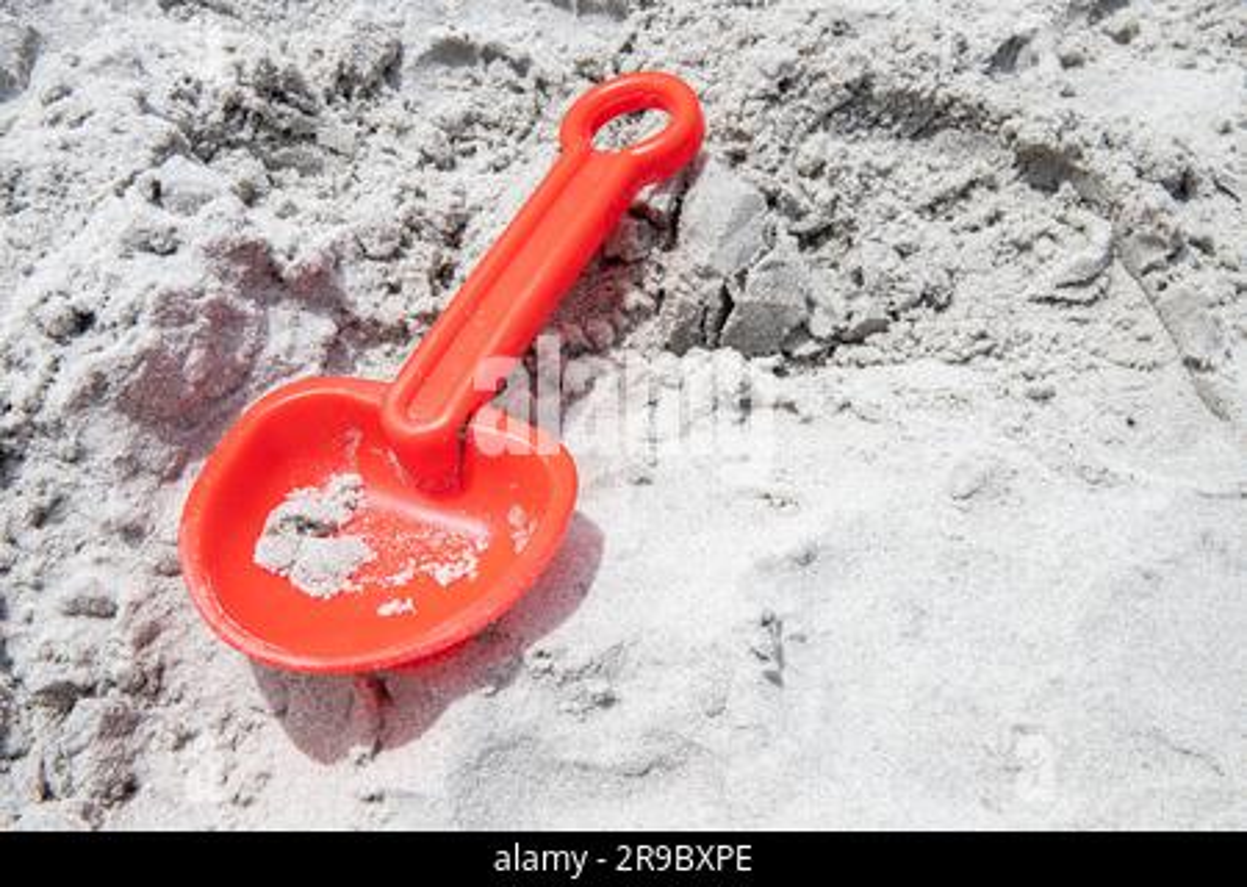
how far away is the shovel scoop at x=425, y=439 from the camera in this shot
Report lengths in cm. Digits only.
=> 54.8
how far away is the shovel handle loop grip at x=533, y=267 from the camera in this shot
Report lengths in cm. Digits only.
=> 56.7
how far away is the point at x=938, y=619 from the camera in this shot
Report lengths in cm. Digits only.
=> 51.7
